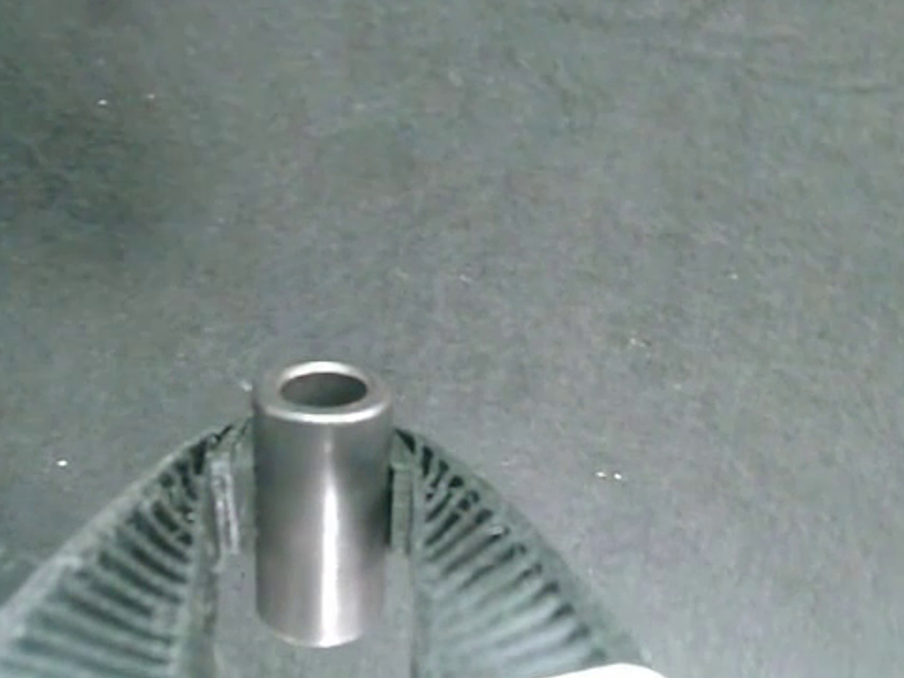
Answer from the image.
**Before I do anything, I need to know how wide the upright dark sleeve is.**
0.8 in.

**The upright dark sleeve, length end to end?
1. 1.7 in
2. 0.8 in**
1.

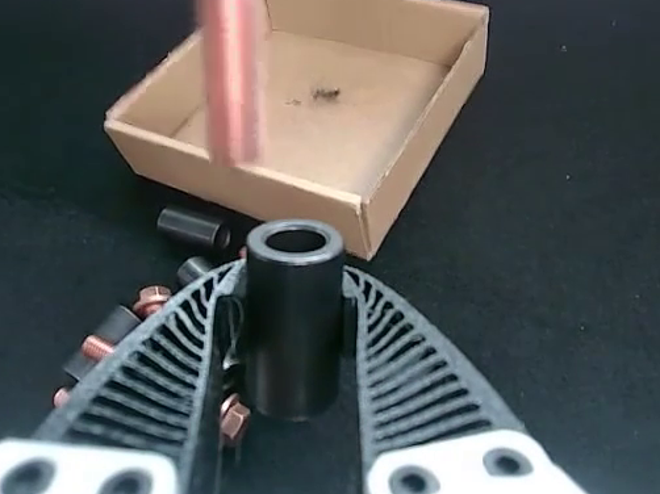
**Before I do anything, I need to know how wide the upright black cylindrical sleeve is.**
0.8 in.

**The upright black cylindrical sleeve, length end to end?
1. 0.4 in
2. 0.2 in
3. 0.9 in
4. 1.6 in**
4.

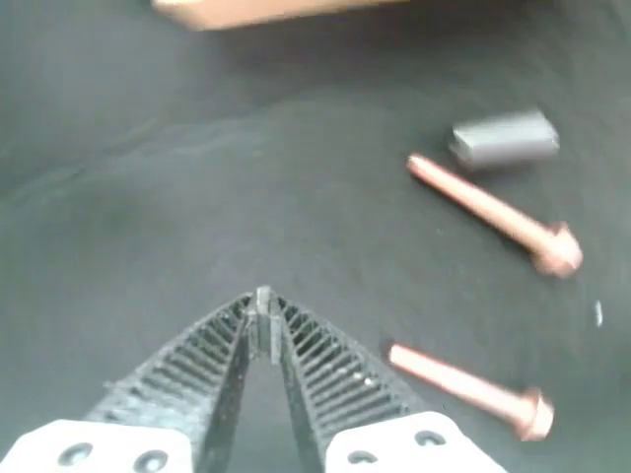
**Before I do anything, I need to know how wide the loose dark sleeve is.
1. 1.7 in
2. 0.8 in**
2.

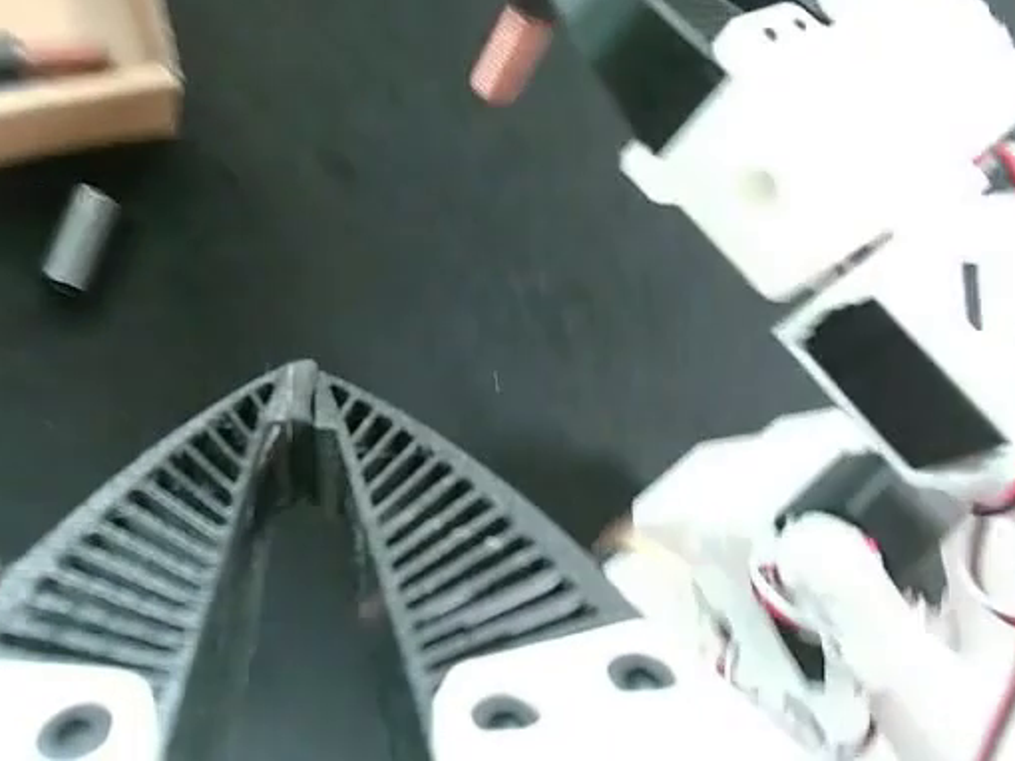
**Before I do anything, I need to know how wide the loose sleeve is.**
0.7 in.

